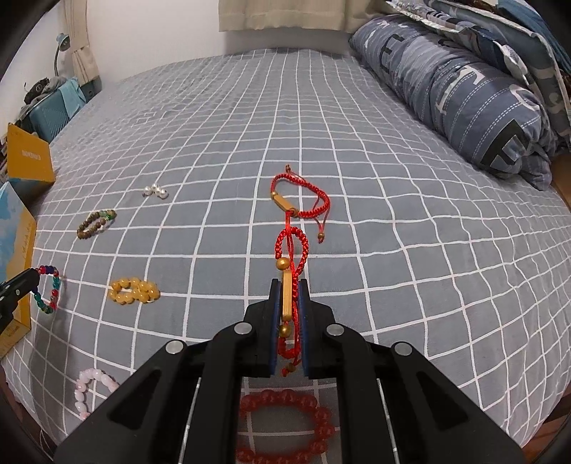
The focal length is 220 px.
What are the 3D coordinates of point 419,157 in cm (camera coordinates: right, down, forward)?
(21.2, -12.4, 30.5)

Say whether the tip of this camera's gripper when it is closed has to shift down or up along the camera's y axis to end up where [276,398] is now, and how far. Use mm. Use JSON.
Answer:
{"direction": "down", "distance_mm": 77}

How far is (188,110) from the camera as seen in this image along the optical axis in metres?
0.448

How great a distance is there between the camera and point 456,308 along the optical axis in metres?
0.153

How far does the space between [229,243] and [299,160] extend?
0.154 m

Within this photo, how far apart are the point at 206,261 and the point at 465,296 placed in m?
0.250

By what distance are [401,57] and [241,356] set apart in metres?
0.721

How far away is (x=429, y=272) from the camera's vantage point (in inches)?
7.02

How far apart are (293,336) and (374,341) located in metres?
0.073

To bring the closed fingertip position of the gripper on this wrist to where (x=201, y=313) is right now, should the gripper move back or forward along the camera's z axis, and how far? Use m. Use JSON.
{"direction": "forward", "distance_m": 0.027}

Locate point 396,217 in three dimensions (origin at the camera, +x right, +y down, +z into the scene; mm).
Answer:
(113, -16, 218)

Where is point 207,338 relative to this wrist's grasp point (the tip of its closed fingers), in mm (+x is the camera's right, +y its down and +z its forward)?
(-66, 44, 15)

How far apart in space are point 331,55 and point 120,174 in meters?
0.954

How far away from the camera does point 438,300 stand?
0.161m

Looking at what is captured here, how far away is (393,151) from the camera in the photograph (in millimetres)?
314

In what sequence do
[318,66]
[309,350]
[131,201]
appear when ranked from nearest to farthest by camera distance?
[309,350], [131,201], [318,66]

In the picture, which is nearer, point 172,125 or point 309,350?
point 309,350

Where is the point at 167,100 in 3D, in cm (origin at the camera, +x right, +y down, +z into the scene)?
(-39.4, -41.6, 52.2)

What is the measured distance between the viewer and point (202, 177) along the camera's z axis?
0.260 m

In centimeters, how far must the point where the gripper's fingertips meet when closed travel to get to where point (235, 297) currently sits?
6.1

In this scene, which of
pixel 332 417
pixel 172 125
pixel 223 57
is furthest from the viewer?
pixel 223 57

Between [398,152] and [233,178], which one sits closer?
[233,178]

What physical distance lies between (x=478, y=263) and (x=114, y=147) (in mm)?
676

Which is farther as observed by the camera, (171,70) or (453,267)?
(171,70)

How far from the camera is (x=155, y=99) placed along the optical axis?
549 millimetres

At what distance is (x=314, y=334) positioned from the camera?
0.071 m

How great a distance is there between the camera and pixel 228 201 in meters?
0.232
